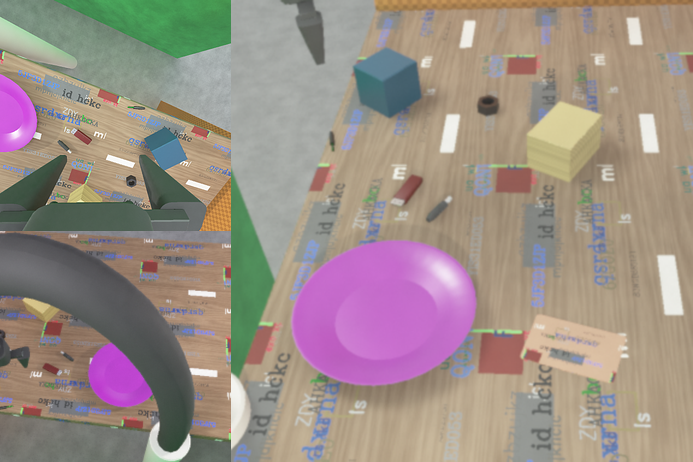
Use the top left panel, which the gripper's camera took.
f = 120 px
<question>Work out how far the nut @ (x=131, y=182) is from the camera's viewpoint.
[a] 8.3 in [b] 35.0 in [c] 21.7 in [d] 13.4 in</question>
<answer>[d] 13.4 in</answer>
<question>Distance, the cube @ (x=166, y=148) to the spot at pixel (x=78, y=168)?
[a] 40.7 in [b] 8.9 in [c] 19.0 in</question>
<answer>[b] 8.9 in</answer>
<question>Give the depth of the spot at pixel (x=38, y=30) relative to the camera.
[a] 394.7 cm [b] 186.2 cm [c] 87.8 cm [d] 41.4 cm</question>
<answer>[c] 87.8 cm</answer>
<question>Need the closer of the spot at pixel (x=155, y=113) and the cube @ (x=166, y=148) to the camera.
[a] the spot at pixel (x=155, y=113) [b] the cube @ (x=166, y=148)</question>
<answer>[b] the cube @ (x=166, y=148)</answer>
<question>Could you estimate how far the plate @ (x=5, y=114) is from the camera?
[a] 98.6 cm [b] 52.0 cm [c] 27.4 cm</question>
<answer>[c] 27.4 cm</answer>
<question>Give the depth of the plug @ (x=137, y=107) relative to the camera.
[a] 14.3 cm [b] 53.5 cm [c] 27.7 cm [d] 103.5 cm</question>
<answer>[c] 27.7 cm</answer>
